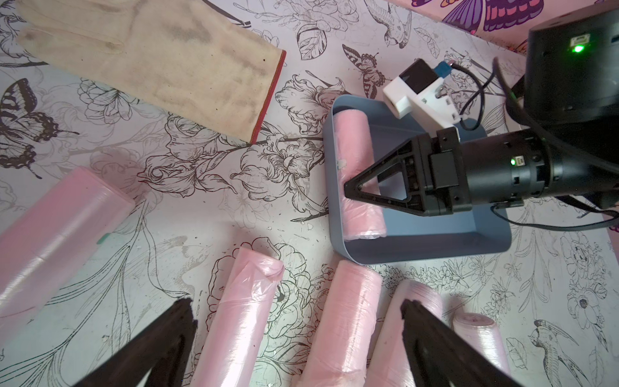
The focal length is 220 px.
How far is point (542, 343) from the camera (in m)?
0.330
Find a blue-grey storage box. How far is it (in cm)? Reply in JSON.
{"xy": [471, 233], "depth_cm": 32.9}
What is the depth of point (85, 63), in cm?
20.0
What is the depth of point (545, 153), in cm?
15.1
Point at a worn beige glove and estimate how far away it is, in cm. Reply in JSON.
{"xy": [164, 50], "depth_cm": 22.5}
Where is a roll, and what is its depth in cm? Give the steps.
Position in the image: (229, 355)
Edges: (214, 316), (263, 332)
Apparent size = √((263 - 214)² + (332 - 316)²) = 52 px
Actual size ≈ 4.2 cm
Depth = focal length · actual size / apparent size = 220 · 4.2 / 52 = 17.8 cm
